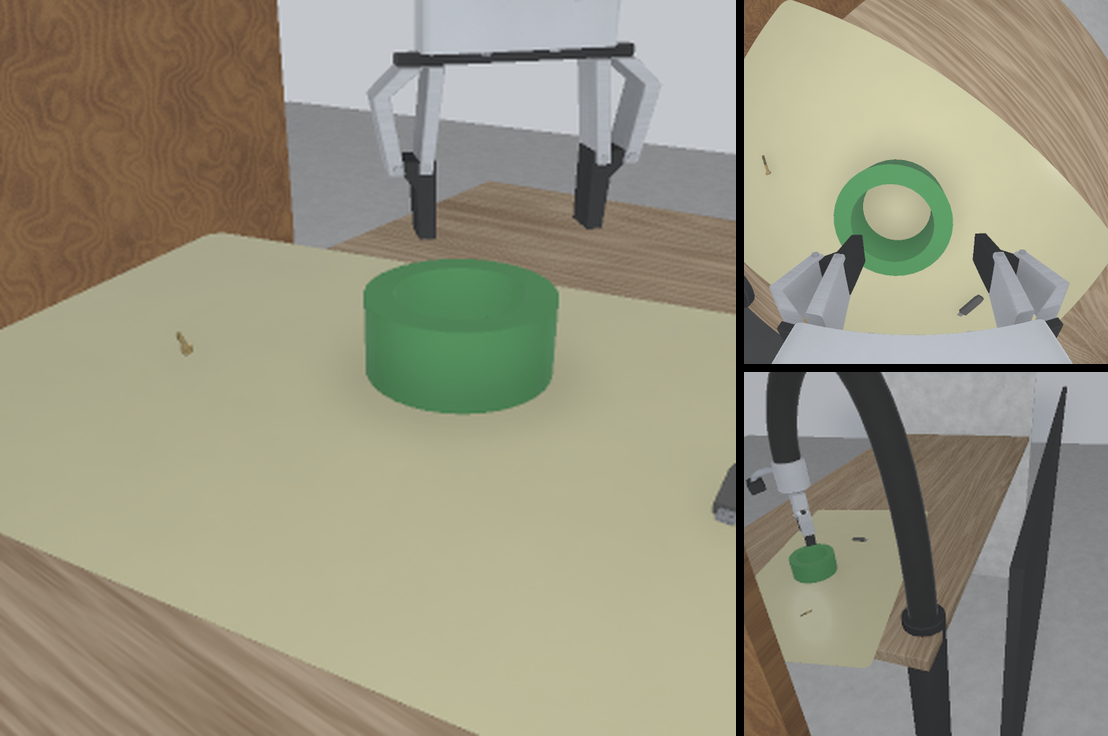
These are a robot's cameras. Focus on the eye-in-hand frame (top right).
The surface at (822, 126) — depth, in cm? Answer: The surface at (822, 126) sits about 21.3 centimetres away.
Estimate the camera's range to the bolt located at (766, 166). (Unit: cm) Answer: The camera is 21.2 centimetres from the bolt located at (766, 166).
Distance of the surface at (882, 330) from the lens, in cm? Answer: It's roughly 27.0 centimetres from the lens.
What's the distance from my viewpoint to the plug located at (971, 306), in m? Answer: I'd estimate 0.257 metres.
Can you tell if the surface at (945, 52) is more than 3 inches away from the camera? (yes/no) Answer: yes
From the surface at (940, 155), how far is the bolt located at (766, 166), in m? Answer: I'd say 0.212 metres.
